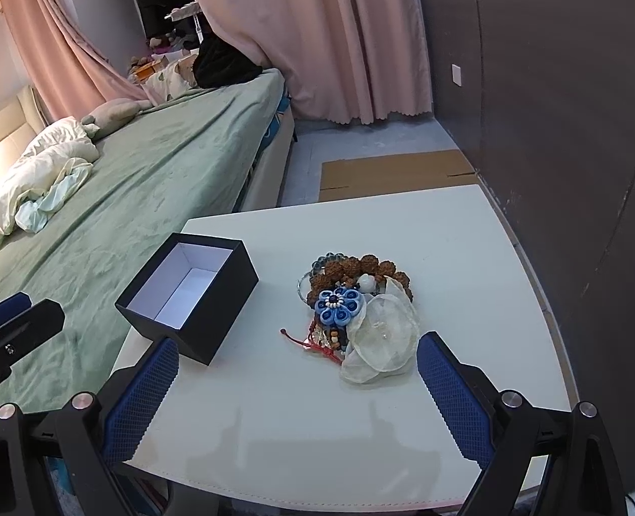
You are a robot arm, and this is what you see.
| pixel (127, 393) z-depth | 7cm |
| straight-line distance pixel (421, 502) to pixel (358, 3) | 173cm |
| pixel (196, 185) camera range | 59cm |
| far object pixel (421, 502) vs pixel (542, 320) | pixel (542, 320) |
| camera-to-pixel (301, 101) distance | 163cm |
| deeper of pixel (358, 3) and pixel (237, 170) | pixel (358, 3) |
